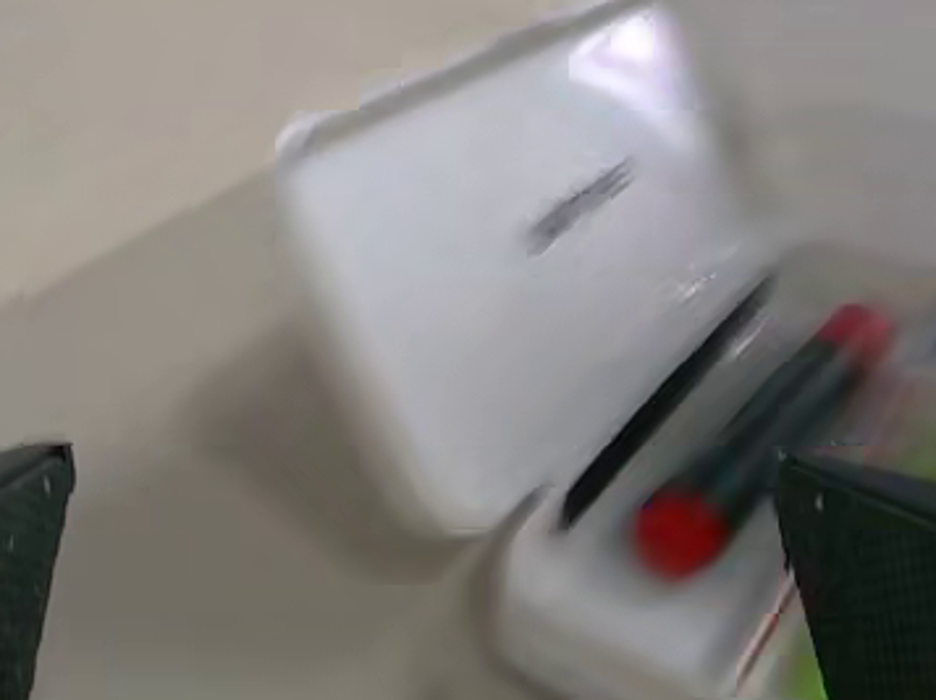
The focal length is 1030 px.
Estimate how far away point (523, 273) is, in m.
0.254
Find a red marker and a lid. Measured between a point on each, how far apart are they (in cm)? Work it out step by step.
Red marker: at (693, 515), depth ≈ 22.2 cm
Lid: at (525, 232), depth ≈ 25.7 cm
Gap in the image plane ≈ 7.4 cm
Depth gap = 25.7 - 22.2 = 3.5 cm
Distance = sqrt(gap in the image plane^2 + depth gap^2) = sqrt(7.4^2 + 3.5^2) = 8.2 cm
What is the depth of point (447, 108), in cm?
24.4
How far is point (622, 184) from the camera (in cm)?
28.9
